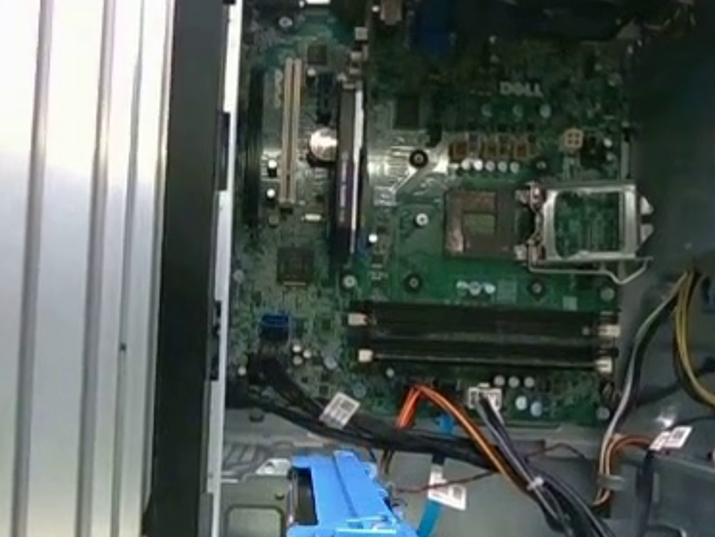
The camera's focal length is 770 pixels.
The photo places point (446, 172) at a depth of 47.2 cm.
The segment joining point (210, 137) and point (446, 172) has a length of 20.2 cm.
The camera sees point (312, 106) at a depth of 46.5 cm.
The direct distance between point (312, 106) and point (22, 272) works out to 20.5 cm.
